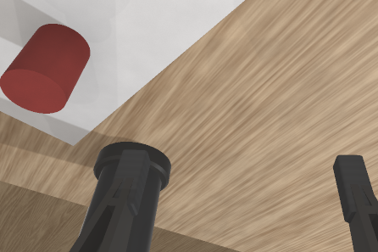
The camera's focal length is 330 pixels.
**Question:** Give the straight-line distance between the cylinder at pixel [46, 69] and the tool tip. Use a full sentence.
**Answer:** The cylinder at pixel [46, 69] sits 0.185 meters from the gripper's fingertips.

